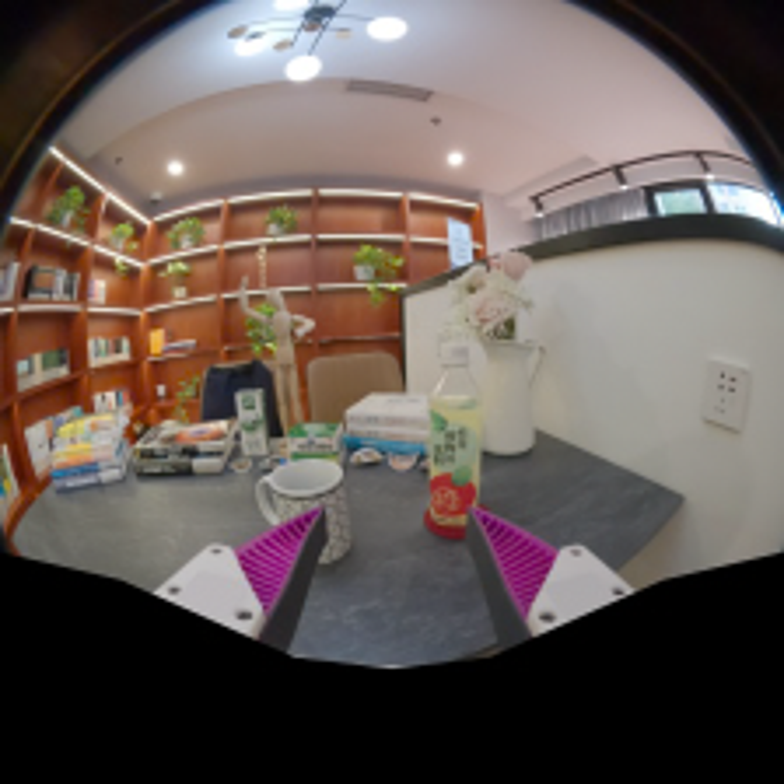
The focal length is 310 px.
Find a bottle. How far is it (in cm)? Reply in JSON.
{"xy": [456, 407], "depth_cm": 30.1}
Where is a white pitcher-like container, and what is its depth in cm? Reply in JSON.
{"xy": [509, 372], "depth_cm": 50.2}
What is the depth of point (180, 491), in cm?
39.3
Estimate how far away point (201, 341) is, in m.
2.248
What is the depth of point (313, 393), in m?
1.135
